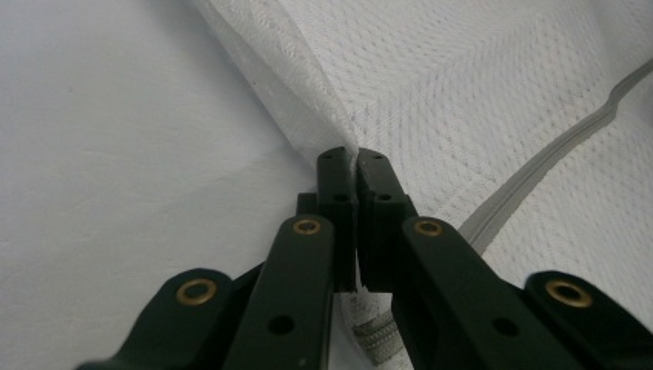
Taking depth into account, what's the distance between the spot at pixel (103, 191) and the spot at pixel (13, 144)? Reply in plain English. About 2.5 cm, straight-line.
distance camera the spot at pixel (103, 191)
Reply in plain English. About 9.1 cm.
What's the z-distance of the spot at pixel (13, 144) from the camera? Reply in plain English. That's 8.7 cm.
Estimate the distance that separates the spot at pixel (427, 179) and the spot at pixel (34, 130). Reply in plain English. Roughly 12.9 cm.
